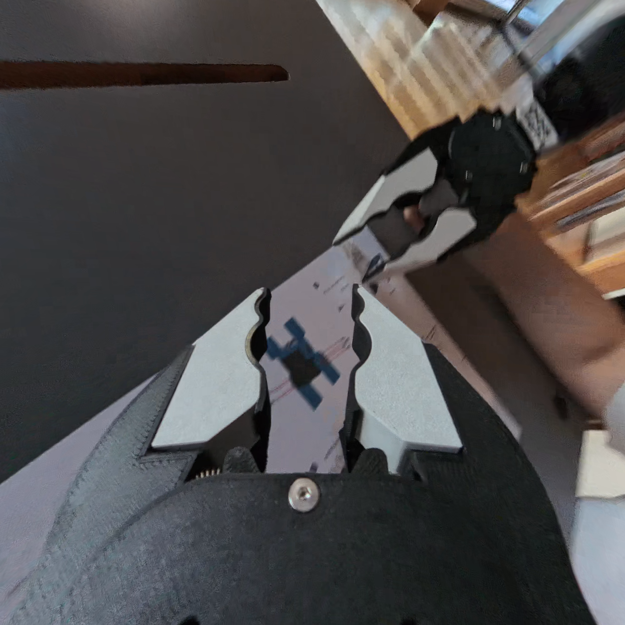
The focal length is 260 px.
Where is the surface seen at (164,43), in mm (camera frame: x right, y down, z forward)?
(-124, -226, 220)

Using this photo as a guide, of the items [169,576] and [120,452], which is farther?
[120,452]

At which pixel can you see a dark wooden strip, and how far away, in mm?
(142,74), 202 mm

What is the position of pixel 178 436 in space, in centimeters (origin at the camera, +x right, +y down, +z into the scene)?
(-3.3, 3.1, 6.5)

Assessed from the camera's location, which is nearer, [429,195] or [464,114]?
[429,195]

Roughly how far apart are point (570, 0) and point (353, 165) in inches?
309.18

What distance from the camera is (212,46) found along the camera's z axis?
0.246 meters

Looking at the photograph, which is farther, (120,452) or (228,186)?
(228,186)

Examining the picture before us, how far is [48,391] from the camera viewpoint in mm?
124

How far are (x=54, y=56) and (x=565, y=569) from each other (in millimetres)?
328

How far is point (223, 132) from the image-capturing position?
0.222m

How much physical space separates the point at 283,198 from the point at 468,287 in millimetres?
256

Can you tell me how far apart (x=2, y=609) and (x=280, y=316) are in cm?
16.7

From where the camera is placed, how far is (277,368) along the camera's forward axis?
179 mm

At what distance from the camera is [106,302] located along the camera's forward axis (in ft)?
0.479

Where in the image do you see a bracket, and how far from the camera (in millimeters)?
(302, 363), 190 millimeters

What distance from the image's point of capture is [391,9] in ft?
12.132

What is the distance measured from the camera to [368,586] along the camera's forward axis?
0.131 feet

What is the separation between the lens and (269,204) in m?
0.221
